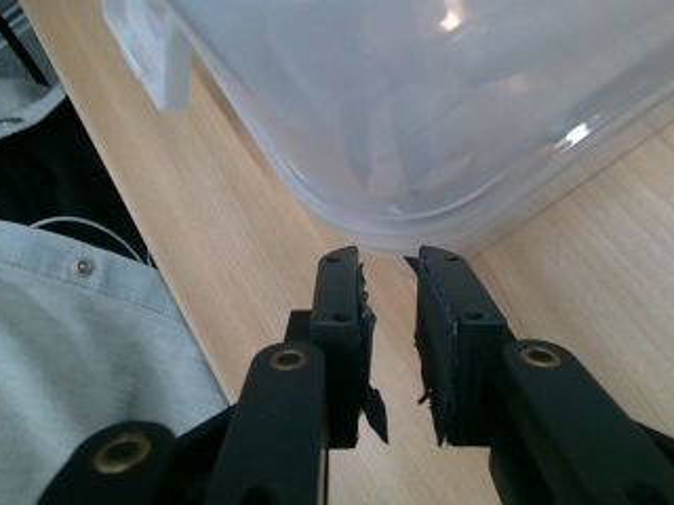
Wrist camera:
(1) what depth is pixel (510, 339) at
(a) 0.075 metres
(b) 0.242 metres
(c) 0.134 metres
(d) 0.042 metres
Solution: a
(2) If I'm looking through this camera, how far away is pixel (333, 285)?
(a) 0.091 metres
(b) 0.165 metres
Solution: a
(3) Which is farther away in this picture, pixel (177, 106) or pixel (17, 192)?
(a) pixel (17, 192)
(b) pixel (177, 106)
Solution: a
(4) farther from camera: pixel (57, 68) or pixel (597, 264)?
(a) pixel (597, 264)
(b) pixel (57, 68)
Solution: b
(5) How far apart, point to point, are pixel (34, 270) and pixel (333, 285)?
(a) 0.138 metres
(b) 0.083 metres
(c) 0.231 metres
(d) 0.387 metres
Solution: c
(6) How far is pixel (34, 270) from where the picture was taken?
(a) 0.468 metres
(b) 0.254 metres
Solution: b
